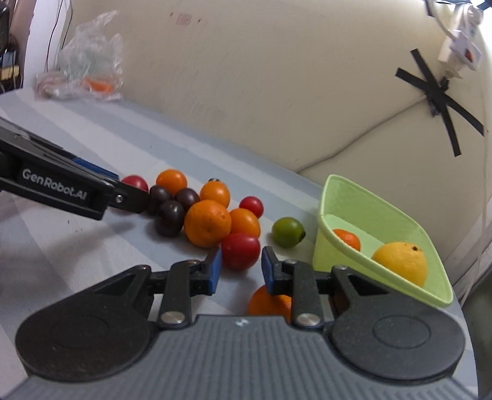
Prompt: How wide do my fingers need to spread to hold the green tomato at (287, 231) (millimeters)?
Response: 30

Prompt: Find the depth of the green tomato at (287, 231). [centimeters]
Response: 20.9

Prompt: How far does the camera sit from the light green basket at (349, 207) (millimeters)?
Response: 299

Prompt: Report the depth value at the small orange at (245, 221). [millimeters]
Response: 194

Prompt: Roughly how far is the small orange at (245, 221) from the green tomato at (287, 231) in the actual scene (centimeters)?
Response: 4.4

